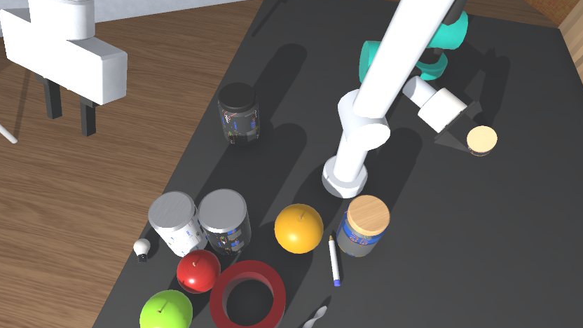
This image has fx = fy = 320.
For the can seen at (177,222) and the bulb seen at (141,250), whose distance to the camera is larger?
The bulb
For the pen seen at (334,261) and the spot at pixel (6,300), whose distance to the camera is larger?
The spot at pixel (6,300)
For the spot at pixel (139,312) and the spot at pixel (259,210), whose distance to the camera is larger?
The spot at pixel (259,210)
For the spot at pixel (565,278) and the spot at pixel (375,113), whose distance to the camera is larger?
The spot at pixel (565,278)
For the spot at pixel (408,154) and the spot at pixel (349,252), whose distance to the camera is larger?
The spot at pixel (408,154)
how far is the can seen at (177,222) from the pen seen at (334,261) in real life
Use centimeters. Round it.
27 cm
